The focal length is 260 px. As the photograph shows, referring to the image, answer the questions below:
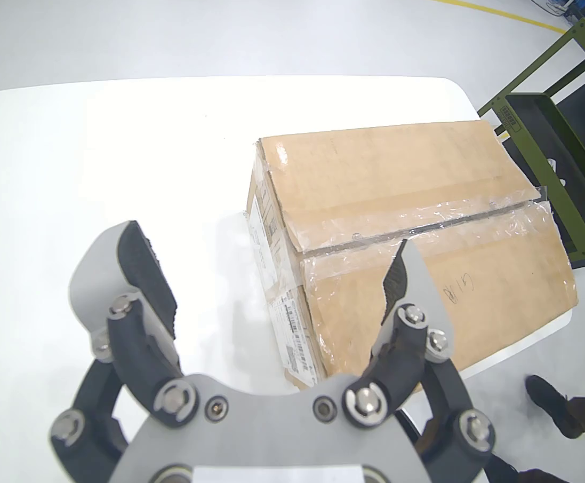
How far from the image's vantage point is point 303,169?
228 millimetres

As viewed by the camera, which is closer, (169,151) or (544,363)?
(169,151)

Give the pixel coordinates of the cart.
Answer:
(561,158)

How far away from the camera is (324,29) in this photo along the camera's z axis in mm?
1531

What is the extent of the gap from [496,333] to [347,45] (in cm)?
186.3

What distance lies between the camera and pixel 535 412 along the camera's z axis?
1.062m

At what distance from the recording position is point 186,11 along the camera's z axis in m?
1.288

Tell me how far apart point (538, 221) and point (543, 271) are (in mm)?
59

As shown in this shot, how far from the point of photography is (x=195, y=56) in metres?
1.211

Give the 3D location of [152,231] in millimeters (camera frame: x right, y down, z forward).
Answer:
(-194, -13, 339)

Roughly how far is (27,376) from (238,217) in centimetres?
31.8

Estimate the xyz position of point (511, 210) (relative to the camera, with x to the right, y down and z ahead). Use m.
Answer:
(0.244, -0.035, 0.287)

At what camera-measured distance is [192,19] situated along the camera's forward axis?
1.280 m

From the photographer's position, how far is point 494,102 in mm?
974

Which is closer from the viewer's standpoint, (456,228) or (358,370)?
(358,370)

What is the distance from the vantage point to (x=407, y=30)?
177.4 centimetres

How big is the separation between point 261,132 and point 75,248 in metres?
0.330

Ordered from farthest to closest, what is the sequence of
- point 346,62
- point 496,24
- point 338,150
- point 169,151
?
point 496,24 → point 346,62 → point 169,151 → point 338,150
